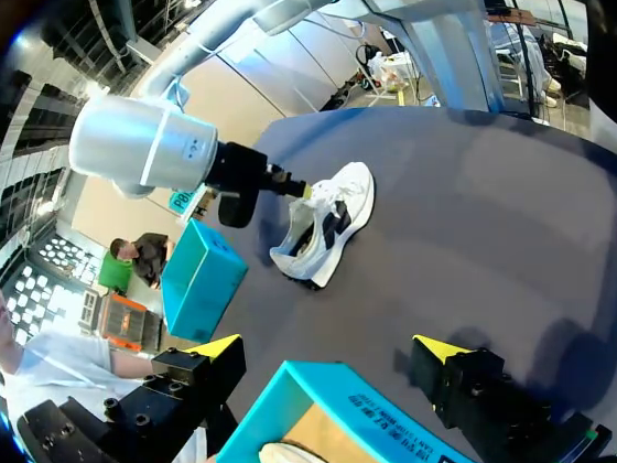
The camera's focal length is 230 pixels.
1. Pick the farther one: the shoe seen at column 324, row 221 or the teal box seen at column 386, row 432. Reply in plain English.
Of the shoe seen at column 324, row 221 and the teal box seen at column 386, row 432, the one with the larger depth is the shoe.
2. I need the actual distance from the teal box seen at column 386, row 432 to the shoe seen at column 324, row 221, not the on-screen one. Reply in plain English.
The teal box seen at column 386, row 432 and the shoe seen at column 324, row 221 are 13.8 inches apart.
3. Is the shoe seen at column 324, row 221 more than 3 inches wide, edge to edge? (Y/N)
Y.
